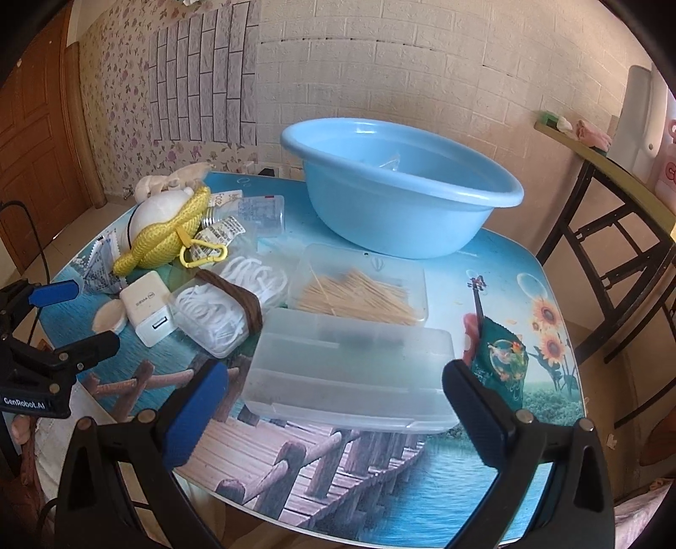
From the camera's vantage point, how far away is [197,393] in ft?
0.252

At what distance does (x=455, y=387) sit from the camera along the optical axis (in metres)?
0.090

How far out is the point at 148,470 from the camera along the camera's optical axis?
38 mm

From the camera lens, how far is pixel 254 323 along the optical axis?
0.498ft

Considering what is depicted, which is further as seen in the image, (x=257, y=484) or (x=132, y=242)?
(x=132, y=242)

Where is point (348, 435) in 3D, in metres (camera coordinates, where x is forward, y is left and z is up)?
(0.127, -0.008, -0.083)

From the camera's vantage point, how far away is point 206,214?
0.722 feet

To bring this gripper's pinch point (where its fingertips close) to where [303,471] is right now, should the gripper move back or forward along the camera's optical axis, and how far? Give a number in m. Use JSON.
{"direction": "back", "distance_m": 0.020}

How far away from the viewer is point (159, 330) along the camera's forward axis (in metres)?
0.149

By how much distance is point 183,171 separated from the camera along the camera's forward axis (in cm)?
27.0

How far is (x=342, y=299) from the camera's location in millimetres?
182

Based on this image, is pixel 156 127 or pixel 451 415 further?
pixel 156 127

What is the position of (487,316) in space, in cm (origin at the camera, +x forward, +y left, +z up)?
(20.0, -13.4, -2.8)

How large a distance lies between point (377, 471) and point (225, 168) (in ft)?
3.655

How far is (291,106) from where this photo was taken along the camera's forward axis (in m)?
0.686

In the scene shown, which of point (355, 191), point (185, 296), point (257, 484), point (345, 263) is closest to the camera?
point (257, 484)

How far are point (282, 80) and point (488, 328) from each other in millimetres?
870

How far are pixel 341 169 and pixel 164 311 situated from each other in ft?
0.495

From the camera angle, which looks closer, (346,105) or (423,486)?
(423,486)

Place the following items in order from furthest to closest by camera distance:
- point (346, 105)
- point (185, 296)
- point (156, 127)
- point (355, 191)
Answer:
point (156, 127), point (346, 105), point (355, 191), point (185, 296)

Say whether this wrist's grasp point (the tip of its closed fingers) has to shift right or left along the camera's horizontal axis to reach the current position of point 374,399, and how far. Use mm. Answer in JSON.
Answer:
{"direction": "right", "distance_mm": 18}

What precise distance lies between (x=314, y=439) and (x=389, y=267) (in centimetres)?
15.8

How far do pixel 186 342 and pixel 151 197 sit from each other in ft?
0.424

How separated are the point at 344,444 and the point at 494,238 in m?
0.316

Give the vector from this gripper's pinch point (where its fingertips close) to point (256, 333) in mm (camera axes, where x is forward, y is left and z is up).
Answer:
(28, 51, 6)

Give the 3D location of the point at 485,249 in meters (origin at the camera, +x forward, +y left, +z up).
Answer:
(0.278, -0.185, 0.044)

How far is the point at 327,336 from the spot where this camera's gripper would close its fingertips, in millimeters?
14
